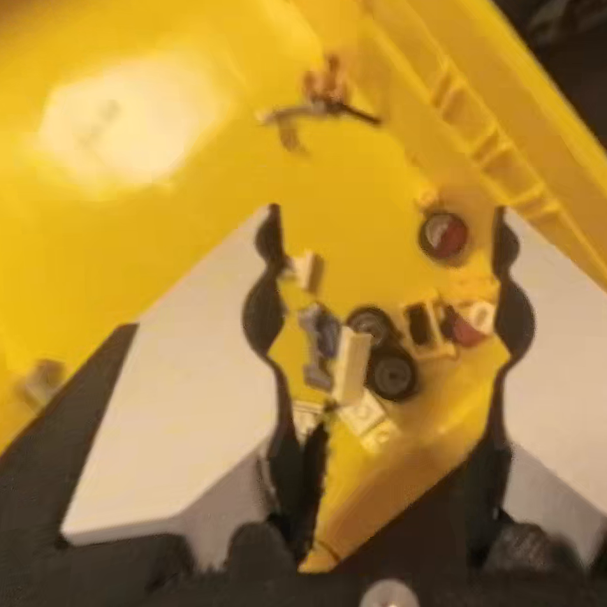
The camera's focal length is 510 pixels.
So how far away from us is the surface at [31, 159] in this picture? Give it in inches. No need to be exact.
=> roughly 9 inches
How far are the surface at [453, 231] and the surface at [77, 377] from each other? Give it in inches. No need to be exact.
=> roughly 6 inches
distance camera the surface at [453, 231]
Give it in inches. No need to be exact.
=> roughly 8 inches
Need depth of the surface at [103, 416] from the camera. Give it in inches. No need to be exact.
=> roughly 3 inches
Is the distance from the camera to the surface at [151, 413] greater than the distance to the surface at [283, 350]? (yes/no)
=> no
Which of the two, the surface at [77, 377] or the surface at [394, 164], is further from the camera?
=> the surface at [394, 164]
